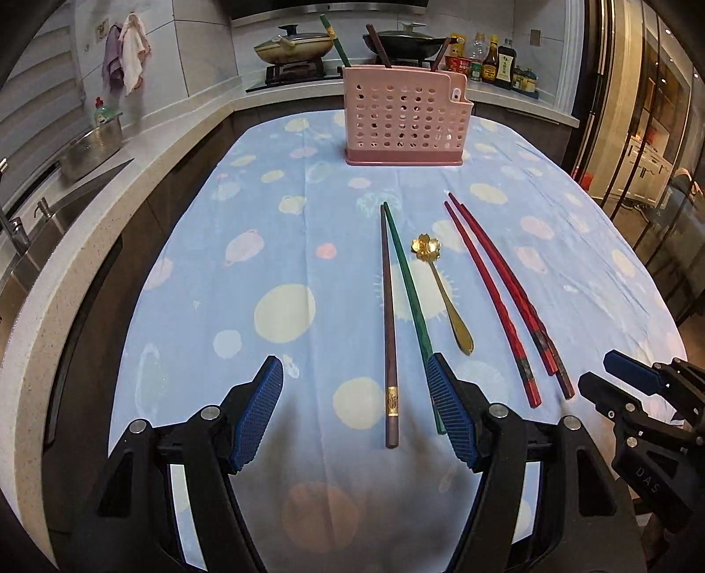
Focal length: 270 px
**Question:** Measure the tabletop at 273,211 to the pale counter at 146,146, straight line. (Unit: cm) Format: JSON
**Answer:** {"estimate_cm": 47.9}

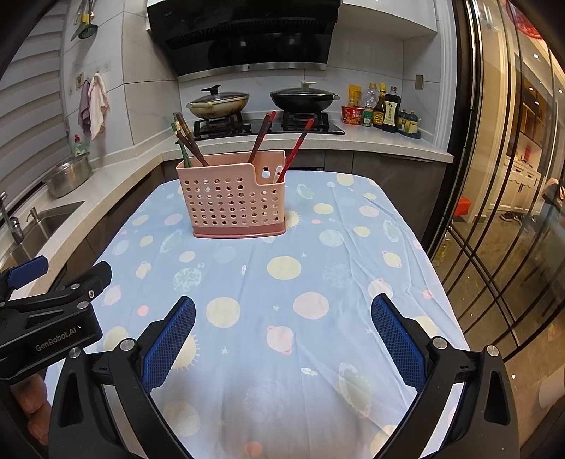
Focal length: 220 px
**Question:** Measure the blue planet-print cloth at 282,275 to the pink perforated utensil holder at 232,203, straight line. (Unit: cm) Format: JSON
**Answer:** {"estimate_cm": 15.0}

